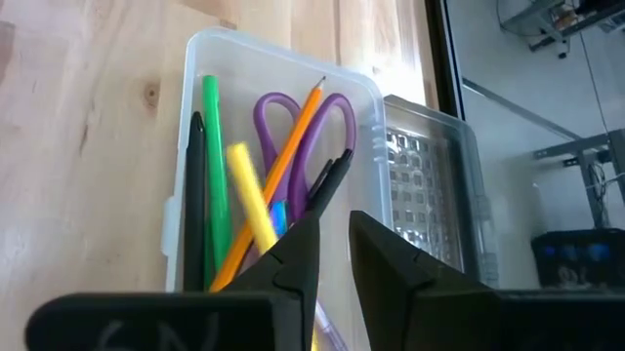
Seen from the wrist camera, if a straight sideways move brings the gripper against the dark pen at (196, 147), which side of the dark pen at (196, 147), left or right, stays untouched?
Left
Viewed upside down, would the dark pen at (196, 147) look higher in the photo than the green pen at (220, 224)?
No
